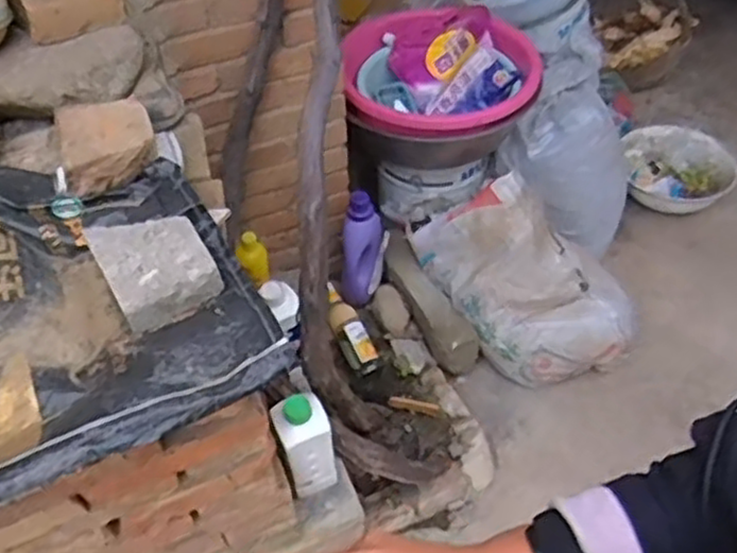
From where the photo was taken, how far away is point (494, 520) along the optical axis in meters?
1.554

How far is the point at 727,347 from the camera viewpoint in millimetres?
2053

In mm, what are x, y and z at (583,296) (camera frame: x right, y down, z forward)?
(479, 45, 1694)

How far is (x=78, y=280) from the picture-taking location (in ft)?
2.901

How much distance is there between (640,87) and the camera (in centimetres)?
259.2

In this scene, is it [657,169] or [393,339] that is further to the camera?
[657,169]

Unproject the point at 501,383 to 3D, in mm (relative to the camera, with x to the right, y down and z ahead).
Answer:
(308, 248, 1757)

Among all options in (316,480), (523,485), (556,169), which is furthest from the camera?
(556,169)

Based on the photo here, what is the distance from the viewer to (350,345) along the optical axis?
1.737m

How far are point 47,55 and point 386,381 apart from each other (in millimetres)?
999

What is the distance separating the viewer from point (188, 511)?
105.0 cm

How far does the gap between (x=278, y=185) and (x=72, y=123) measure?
0.690 metres

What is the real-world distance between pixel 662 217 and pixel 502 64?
736mm

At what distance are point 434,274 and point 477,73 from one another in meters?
0.473

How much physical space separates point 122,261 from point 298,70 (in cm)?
75.5

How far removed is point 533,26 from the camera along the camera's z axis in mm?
2131

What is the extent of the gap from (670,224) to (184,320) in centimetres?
169.0

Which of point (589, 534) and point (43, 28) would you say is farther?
point (43, 28)

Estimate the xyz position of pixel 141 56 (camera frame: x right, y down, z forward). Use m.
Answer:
(-0.338, -0.328, 1.129)

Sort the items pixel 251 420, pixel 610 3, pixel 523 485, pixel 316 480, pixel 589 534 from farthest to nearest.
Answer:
pixel 610 3
pixel 523 485
pixel 316 480
pixel 251 420
pixel 589 534

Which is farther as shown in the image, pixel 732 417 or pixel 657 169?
pixel 657 169

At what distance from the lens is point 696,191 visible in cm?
220.2

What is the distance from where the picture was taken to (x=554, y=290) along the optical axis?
1.676m
